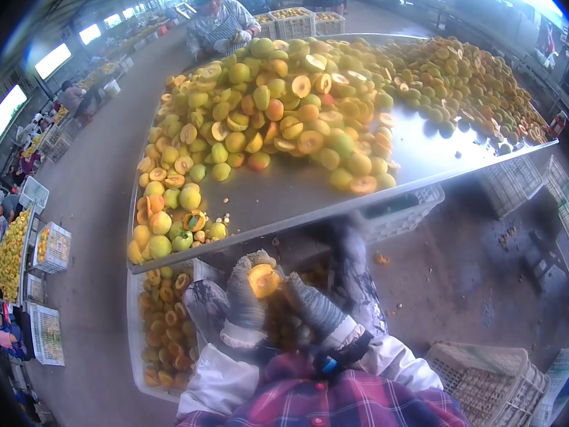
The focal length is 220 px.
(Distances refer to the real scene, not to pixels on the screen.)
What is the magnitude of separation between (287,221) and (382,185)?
0.810 feet

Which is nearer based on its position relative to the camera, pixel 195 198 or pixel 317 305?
pixel 317 305

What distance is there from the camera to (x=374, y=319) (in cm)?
42.2

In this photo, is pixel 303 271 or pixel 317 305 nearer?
pixel 317 305

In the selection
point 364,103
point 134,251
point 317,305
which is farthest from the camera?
point 364,103

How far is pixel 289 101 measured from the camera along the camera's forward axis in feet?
1.870

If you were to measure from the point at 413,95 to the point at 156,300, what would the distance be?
1.225m

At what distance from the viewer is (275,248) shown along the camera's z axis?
3.109ft

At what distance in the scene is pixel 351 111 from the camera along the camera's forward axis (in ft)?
1.885

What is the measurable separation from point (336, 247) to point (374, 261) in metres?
0.420

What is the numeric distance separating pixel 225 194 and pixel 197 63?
1076mm

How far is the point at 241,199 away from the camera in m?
0.588

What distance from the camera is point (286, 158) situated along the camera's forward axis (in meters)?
0.639

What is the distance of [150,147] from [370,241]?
924 mm

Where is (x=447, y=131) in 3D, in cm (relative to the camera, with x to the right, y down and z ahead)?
(58.5, -30.7, 59.3)

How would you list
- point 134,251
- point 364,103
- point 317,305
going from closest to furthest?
1. point 317,305
2. point 134,251
3. point 364,103

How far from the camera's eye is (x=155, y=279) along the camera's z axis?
0.715 metres

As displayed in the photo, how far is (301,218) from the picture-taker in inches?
18.84

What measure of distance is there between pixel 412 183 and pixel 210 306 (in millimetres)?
562

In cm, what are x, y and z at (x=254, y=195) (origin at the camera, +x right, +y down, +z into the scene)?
(-8.0, -4.8, 59.2)

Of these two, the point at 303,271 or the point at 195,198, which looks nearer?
the point at 195,198

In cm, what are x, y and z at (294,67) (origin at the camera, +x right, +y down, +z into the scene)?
(2.4, -44.7, 56.3)

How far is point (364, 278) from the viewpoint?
0.452m
